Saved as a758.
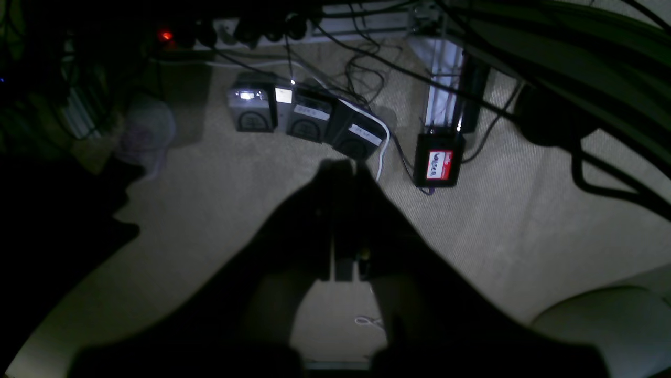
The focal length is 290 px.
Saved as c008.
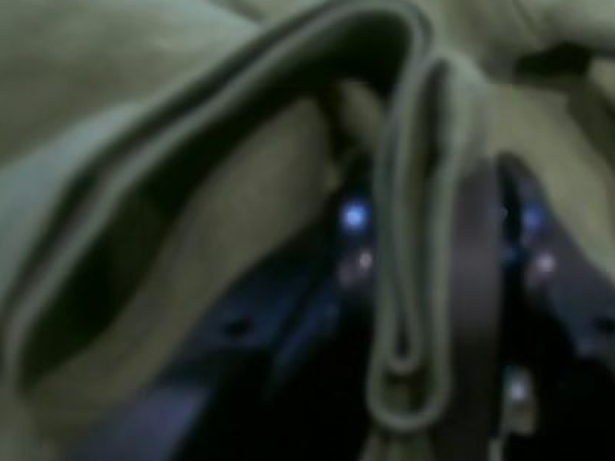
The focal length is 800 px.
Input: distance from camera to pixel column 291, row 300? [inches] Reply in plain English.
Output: Approximately 4 in.
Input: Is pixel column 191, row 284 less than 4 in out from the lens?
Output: No
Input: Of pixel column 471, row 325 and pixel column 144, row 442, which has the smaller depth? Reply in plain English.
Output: I'd say pixel column 144, row 442.
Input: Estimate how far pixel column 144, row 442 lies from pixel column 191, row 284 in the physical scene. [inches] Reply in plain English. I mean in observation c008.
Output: Roughly 3 in.
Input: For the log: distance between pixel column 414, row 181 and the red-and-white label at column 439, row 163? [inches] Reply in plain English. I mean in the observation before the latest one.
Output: Just about 3 in.
